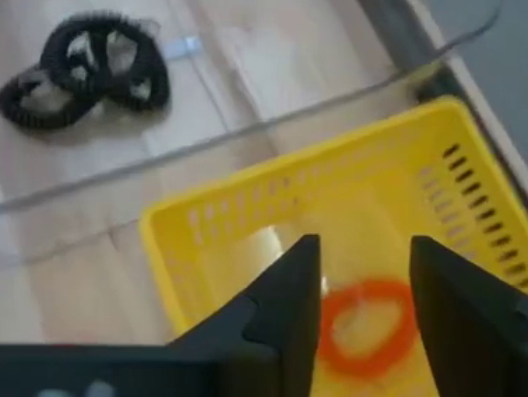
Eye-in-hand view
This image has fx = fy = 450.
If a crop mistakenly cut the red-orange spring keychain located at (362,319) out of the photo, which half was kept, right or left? Left
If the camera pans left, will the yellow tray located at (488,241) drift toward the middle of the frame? No
